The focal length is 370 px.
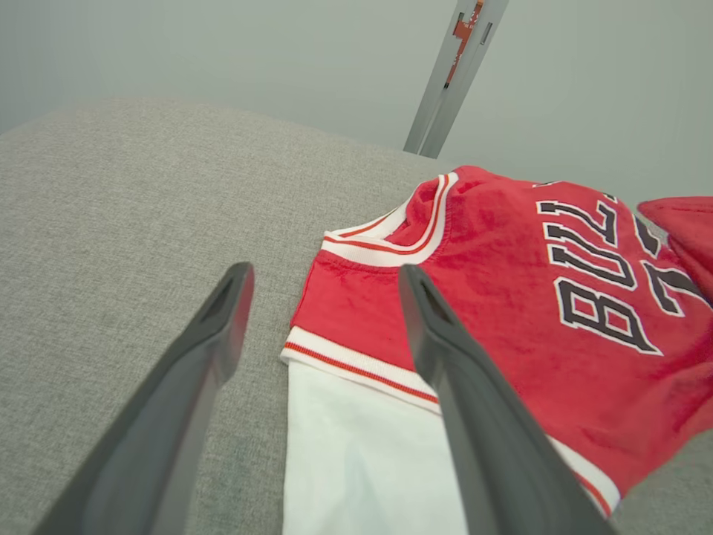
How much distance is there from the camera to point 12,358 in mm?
146

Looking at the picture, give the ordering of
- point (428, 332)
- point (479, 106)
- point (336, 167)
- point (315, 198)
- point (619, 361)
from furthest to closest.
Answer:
1. point (479, 106)
2. point (336, 167)
3. point (315, 198)
4. point (619, 361)
5. point (428, 332)

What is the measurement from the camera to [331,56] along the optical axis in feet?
2.16

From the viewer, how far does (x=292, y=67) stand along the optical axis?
0.67 meters

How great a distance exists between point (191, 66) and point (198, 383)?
30.79 inches

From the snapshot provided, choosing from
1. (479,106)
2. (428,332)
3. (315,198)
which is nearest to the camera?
(428,332)

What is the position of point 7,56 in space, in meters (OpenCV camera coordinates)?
(-0.711, -0.432, 0.620)

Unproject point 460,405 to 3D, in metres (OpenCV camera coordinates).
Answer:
(0.020, 0.026, 0.073)

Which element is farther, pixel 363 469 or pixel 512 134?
pixel 512 134

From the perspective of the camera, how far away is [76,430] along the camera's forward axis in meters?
0.14

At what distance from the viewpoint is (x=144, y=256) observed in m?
0.20

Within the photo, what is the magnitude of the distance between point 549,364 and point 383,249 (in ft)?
0.37

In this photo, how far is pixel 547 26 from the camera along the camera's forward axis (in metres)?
0.63

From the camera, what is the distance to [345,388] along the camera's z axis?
17.5 cm

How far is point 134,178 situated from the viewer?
25.5cm

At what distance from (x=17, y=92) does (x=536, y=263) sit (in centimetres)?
101.3

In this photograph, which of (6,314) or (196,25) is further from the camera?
(196,25)

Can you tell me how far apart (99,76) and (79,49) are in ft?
0.19

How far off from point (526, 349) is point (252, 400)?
0.14 meters

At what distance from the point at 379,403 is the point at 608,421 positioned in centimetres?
11.3

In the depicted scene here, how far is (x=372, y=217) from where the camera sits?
29.2 centimetres

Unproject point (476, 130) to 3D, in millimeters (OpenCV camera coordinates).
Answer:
(241, -278, 751)
